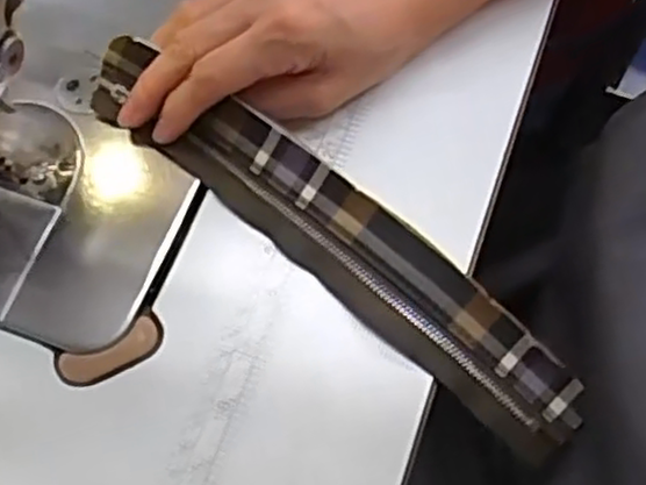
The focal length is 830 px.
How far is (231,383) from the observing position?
337 mm

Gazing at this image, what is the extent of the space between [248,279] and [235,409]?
5.5 cm

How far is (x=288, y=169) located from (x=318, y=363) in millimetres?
83

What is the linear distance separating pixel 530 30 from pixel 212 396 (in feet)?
0.754

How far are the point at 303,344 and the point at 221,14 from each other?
0.143m

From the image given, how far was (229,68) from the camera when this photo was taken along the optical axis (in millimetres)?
340

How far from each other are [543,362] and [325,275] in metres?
0.096

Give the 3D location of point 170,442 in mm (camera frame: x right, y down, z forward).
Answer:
(-60, 78, 328)

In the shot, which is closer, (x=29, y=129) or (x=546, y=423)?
(x=546, y=423)

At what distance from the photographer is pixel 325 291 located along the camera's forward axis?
1.156 ft

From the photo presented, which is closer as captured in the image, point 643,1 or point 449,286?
point 449,286

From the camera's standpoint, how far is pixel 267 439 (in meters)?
0.330

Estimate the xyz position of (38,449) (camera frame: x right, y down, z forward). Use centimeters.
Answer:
(-11.1, 8.1, 32.7)

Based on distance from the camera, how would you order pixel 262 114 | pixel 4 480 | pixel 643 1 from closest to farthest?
pixel 4 480 < pixel 262 114 < pixel 643 1

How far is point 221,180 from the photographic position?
0.368 m

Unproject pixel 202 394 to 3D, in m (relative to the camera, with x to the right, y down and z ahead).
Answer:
(-0.048, 0.061, 0.335)

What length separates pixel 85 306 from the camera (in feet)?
1.165

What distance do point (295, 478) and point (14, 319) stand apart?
13.5 cm

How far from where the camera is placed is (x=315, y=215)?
355 mm

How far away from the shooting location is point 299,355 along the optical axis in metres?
0.343

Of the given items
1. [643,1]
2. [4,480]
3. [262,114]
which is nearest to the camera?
[4,480]

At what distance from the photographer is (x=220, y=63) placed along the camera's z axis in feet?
1.117

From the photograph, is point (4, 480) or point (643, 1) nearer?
point (4, 480)
